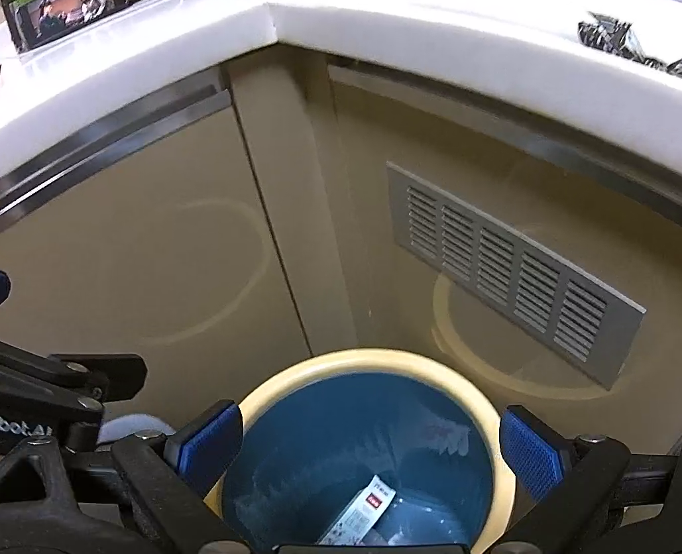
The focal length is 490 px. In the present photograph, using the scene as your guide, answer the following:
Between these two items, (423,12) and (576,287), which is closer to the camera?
(423,12)

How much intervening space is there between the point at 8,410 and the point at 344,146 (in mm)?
374

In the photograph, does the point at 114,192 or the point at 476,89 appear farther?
the point at 114,192

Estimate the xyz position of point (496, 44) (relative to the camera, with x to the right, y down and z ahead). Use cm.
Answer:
(7.3, -11.4, 21.3)

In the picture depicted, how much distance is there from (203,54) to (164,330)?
26.6 centimetres

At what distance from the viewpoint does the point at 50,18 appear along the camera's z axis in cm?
54.6

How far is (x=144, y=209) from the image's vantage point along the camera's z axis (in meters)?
0.40

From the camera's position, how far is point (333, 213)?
52.8 cm

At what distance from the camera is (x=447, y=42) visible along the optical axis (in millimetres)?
239

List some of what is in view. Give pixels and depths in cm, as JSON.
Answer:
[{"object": "grey vent", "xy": [510, 276], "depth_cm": 33.8}, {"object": "white counter", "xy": [444, 20], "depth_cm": 23.3}, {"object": "phone", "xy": [69, 7], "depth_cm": 55.6}]

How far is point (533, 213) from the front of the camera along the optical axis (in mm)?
287

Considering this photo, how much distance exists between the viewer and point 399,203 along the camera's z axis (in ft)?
1.34

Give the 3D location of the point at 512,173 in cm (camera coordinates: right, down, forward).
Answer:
(10.4, -6.4, 28.5)

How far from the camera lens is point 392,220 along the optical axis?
0.44 meters

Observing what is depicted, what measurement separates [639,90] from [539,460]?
0.15 m

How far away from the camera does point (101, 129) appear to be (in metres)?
0.34

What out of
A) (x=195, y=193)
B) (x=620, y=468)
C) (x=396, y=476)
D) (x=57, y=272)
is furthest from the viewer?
(x=396, y=476)

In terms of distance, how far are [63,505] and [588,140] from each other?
0.26 m
